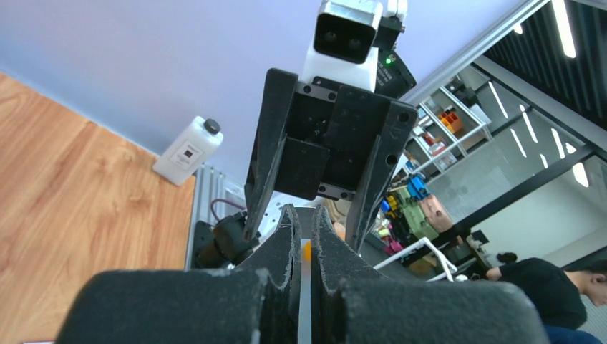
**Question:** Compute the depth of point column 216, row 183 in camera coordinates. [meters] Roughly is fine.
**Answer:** The depth is 0.85 meters.

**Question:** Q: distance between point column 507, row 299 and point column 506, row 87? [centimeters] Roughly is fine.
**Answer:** Roughly 499 centimeters in a straight line.

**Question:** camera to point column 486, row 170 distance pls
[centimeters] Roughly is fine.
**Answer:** I'd estimate 390 centimeters.

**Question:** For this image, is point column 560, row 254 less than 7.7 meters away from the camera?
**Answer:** yes

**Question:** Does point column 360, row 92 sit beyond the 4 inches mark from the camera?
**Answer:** yes

